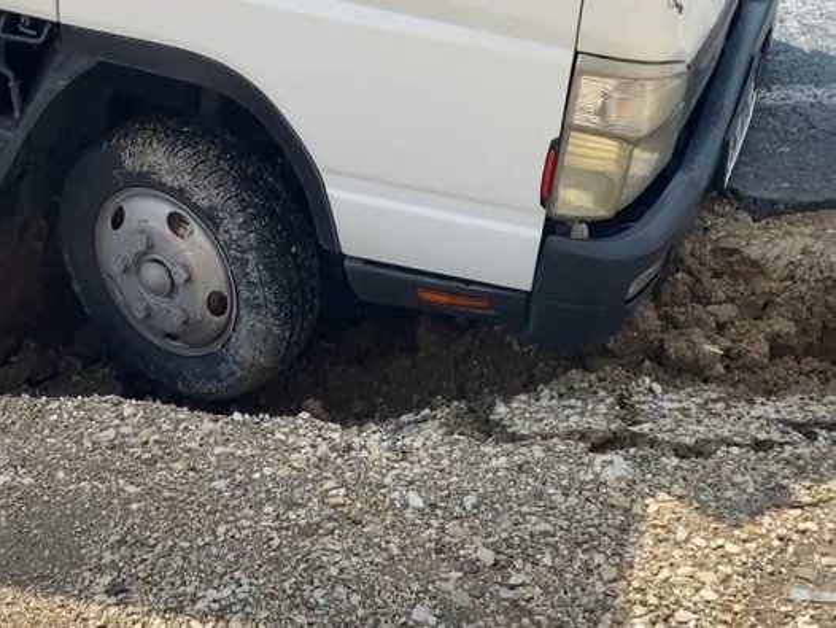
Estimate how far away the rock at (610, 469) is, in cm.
374.8
